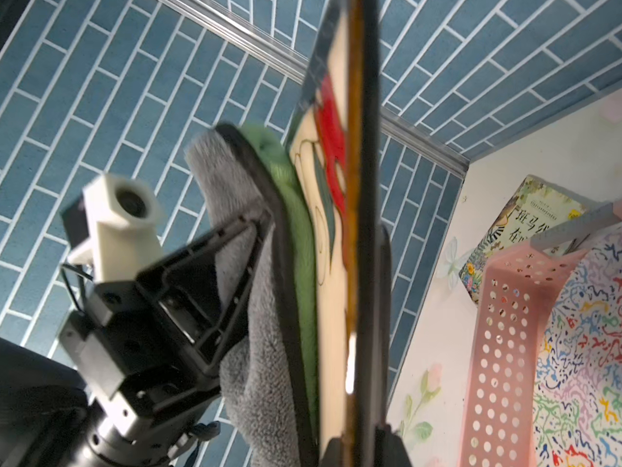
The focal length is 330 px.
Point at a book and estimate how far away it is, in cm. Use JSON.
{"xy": [539, 206], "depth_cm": 46.5}
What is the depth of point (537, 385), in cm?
33.8
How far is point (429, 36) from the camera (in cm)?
49.2
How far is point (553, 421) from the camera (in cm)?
30.1
